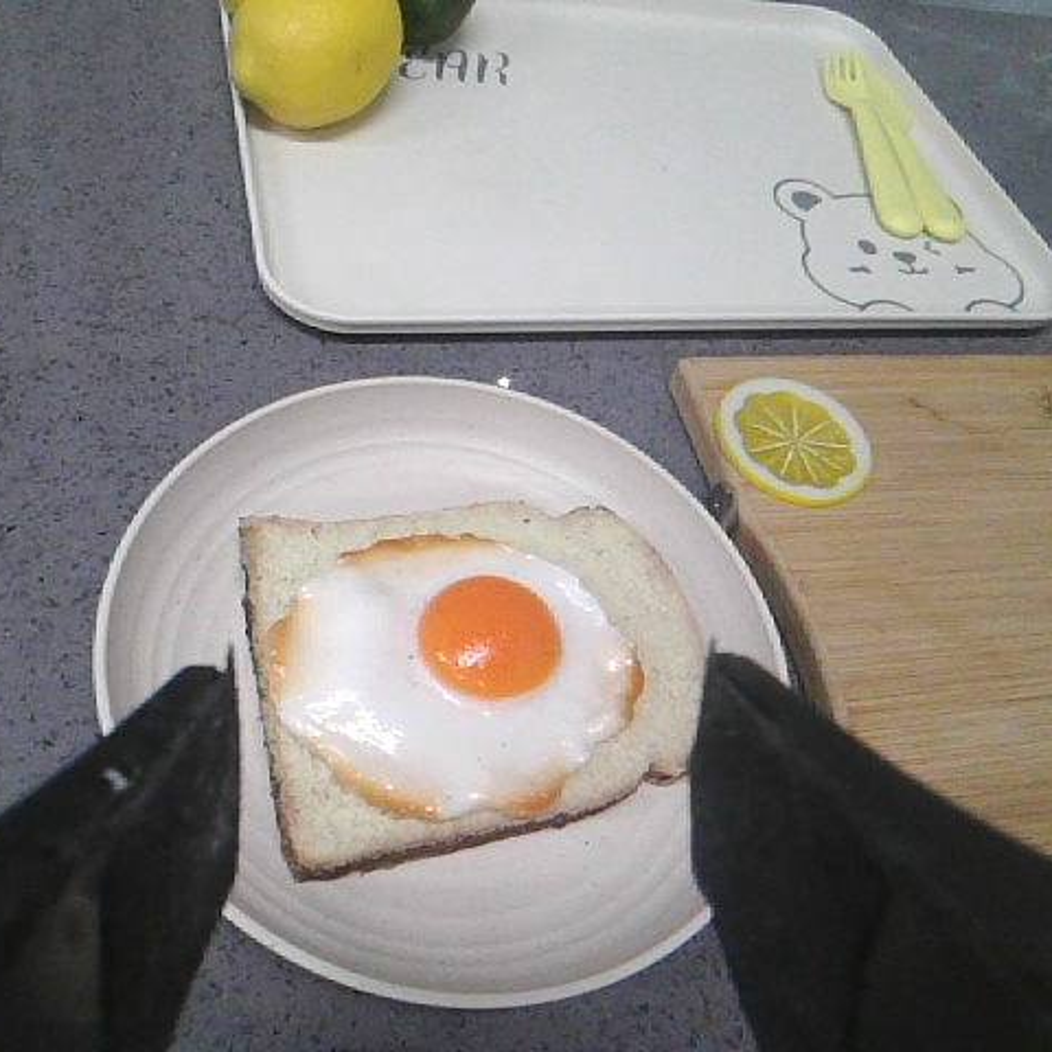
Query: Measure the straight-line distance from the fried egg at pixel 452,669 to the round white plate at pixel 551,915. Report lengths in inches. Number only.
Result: 2.7
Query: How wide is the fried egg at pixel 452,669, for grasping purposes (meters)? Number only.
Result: 0.089
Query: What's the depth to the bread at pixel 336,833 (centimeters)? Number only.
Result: 27.5
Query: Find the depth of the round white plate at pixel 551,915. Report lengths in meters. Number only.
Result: 0.284
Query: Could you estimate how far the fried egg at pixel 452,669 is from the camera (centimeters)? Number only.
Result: 30.0
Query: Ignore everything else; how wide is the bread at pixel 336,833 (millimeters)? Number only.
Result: 133
